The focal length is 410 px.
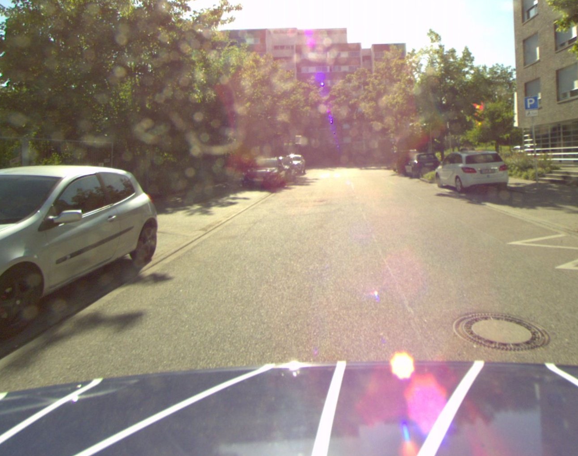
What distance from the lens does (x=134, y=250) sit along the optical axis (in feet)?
20.7

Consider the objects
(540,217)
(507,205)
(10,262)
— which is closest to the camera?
(10,262)

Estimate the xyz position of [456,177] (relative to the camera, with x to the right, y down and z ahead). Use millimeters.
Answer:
(6400, -1863, 14537)

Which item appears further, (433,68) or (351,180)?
(351,180)

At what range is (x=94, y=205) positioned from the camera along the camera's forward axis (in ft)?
18.8

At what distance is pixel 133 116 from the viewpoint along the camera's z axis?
14322 mm

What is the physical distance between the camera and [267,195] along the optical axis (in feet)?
56.1

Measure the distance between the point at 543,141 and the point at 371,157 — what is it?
35.9 metres

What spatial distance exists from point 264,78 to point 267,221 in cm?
2251

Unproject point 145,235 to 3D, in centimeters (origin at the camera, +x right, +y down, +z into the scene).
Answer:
(-208, 6, 659)

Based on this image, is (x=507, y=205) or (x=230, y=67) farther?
(x=230, y=67)

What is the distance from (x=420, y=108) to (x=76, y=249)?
16.9 m

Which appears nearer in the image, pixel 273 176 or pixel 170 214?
pixel 170 214

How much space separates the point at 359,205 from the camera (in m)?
12.6

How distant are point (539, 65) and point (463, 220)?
19.0m

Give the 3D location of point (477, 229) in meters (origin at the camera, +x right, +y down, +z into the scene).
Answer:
(4.07, 0.04, 8.31)

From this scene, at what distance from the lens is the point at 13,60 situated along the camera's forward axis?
36.4 ft

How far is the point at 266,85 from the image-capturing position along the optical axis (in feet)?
97.3

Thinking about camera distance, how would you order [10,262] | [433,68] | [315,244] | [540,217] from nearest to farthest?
[10,262]
[315,244]
[540,217]
[433,68]

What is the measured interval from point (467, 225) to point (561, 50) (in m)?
17.8

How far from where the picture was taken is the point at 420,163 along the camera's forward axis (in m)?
22.4

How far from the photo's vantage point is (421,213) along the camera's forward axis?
35.1 feet

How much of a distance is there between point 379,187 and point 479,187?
525 centimetres
